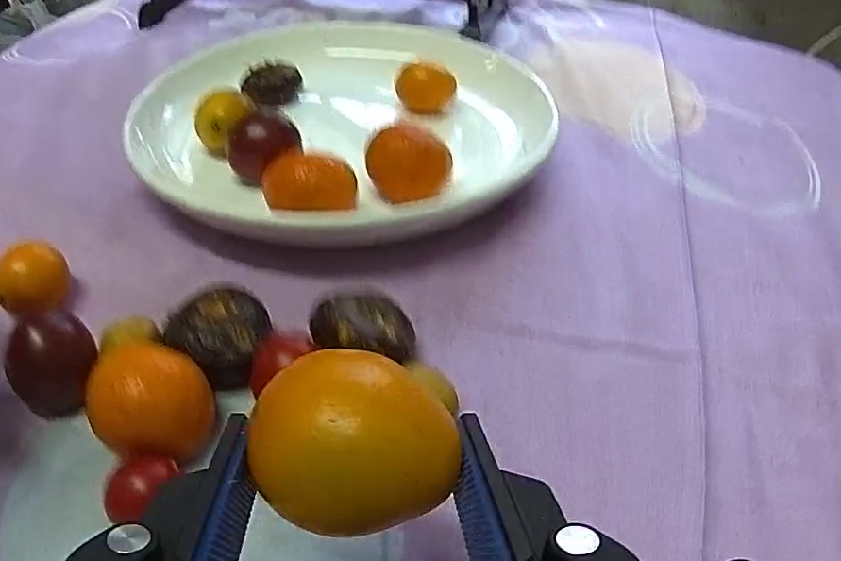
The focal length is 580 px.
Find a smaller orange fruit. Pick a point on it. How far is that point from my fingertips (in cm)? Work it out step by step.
Where the fingertips would meet: pixel (360, 444), depth ≈ 12.9 cm
Smaller orange fruit: pixel (423, 84), depth ≈ 34.8 cm
Ahead = object depth - fingertip depth = 34.8 - 12.9 = 21.9 cm
Right of the fingertips ≈ 4.1 cm
Down from the fingertips ≈ -16.1 cm
Total distance = √(ahead² + right² + down²) = √(21.9² + 4.1² + (-16.1)²) = 27.5 cm
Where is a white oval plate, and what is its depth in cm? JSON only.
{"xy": [501, 123], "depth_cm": 34.6}
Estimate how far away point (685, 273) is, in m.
0.260
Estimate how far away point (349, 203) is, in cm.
26.2
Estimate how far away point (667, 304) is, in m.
0.247
